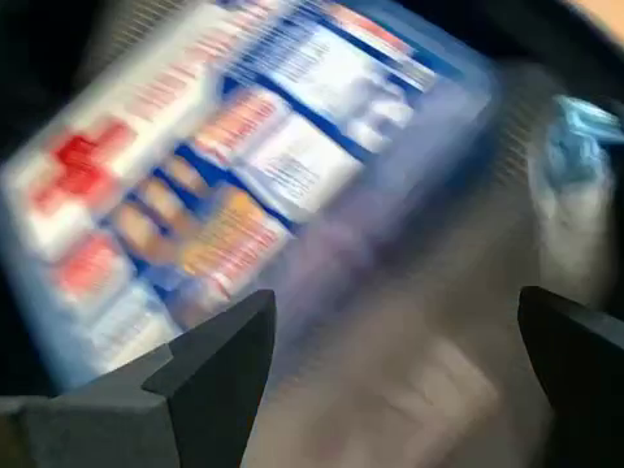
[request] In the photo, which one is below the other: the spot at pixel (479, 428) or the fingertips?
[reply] The spot at pixel (479, 428).
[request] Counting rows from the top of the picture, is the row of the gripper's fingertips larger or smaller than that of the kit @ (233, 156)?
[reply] Larger.
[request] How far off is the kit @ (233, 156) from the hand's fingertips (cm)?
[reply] 7 centimeters.
